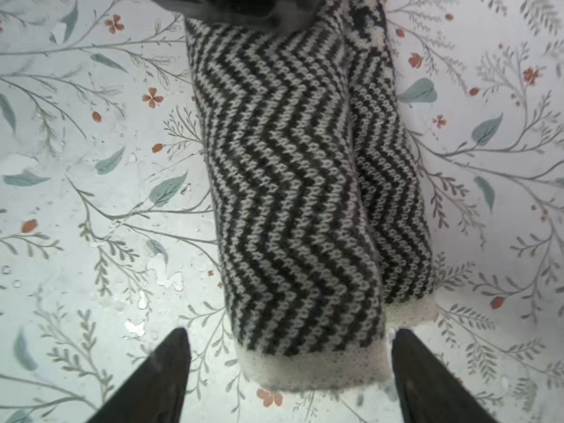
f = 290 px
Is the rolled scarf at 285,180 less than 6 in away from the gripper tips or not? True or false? true
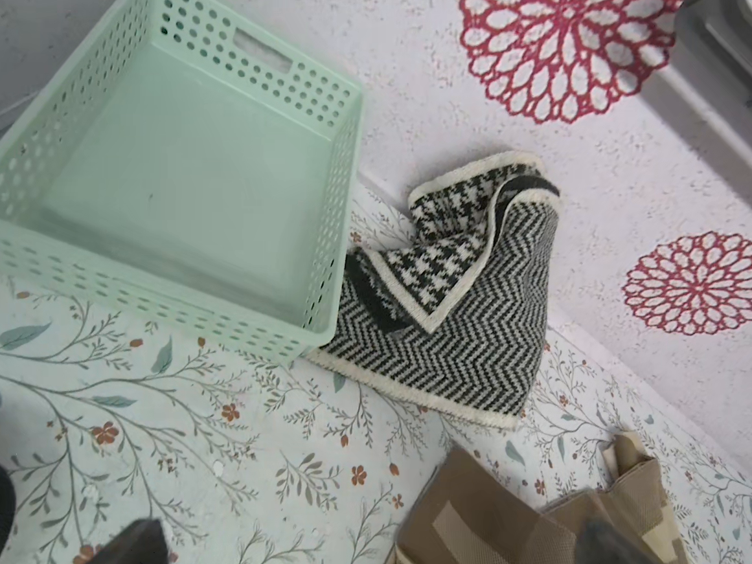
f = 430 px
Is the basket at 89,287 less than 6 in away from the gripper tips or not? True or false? false
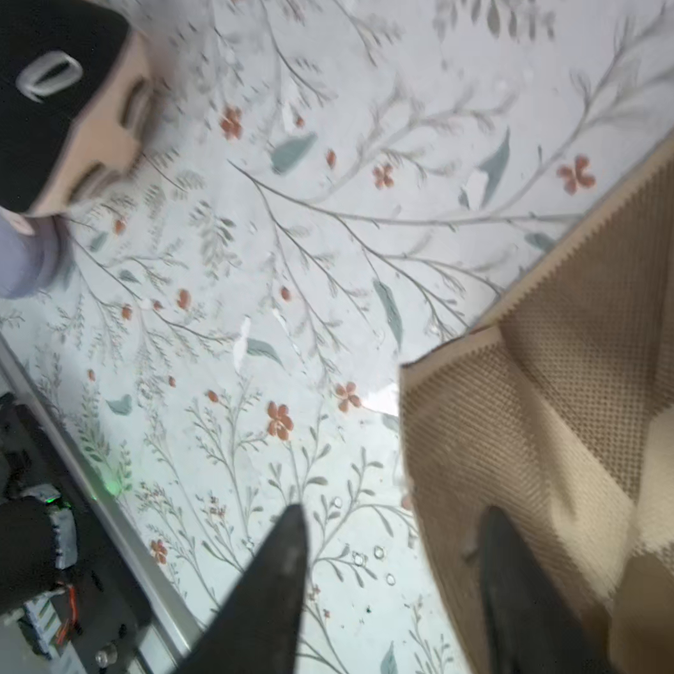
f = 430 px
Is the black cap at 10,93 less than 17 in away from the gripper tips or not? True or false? true
